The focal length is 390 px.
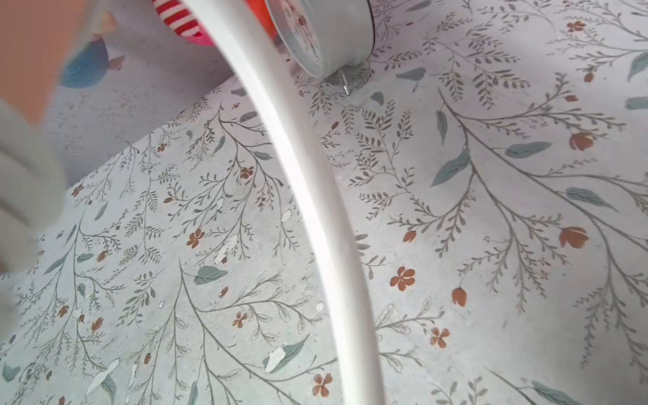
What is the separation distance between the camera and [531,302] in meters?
0.20

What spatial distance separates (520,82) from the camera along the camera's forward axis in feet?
1.03

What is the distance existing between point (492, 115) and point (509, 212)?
93 millimetres

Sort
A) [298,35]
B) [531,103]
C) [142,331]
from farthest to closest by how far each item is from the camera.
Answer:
[298,35] → [142,331] → [531,103]

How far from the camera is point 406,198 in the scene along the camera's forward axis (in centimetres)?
29.2

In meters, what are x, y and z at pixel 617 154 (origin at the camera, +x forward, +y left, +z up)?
(0.234, -0.192, 0.029)

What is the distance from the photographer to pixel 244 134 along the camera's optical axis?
45.1 centimetres

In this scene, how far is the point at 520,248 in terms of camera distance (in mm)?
226

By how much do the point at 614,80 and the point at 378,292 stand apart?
0.751 feet

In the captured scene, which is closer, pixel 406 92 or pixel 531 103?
pixel 531 103

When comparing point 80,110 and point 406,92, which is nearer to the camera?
point 406,92

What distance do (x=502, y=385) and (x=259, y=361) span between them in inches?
6.15

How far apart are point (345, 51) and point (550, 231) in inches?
9.95

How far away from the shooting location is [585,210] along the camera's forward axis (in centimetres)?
22.2

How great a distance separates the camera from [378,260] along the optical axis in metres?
0.27

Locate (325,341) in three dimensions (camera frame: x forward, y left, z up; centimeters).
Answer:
(24.9, -0.2, -8.5)

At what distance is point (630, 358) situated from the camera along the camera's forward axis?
0.543ft

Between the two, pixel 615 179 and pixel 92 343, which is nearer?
pixel 615 179

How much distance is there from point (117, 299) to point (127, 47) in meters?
0.34

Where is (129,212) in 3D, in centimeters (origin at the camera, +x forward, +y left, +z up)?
(45.3, 20.6, -1.3)

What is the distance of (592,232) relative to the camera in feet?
0.69

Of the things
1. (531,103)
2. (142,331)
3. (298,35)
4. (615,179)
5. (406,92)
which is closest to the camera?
(615,179)

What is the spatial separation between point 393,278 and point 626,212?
5.73 inches
